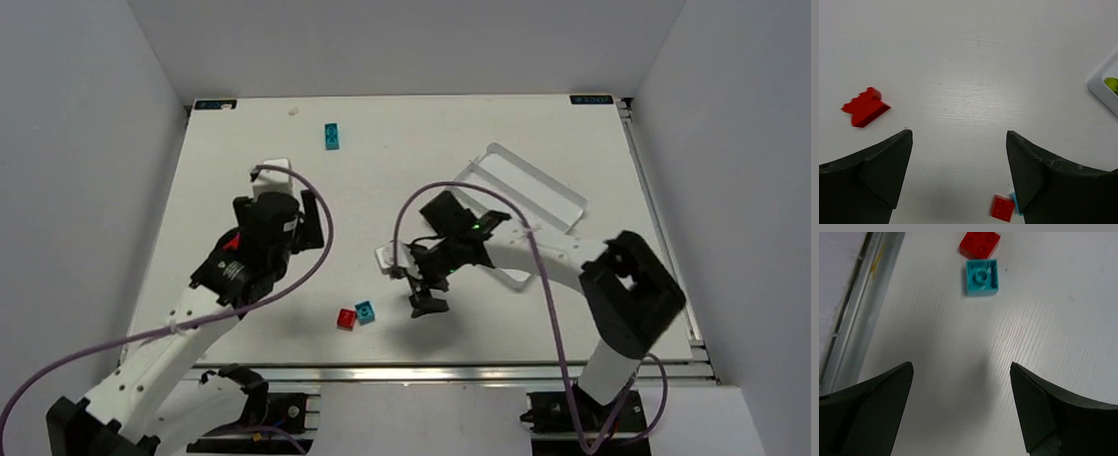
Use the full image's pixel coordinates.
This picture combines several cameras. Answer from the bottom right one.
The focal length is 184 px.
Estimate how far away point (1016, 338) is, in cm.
20.6
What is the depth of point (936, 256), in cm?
20.3
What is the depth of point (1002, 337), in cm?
20.6
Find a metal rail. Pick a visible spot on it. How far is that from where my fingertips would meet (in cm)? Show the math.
Where the fingertips would meet: pixel (960, 367), depth ≈ 14.9 cm
Metal rail: pixel (863, 312), depth ≈ 20.5 cm
Ahead = object depth − fingertip depth = 20.5 − 14.9 = 5.6 cm
Right of the fingertips ≈ -11.3 cm
Down from the fingertips ≈ -5.6 cm
Straight-line distance = √(ahead² + right² + down²) = √(5.6² + (-11.3)² + (-5.6)²) = 13.8 cm
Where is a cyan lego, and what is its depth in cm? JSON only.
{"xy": [982, 277], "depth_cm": 18.7}
